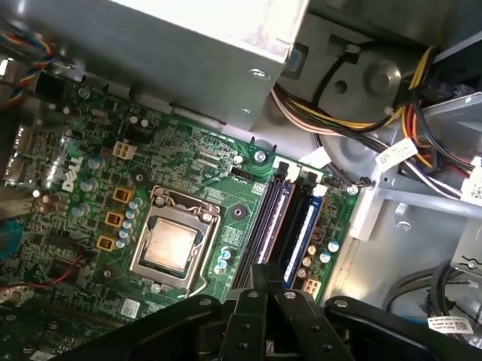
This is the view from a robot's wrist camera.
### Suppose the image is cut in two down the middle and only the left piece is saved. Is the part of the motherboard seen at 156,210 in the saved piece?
yes

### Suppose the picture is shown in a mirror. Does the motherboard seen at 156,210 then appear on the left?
no

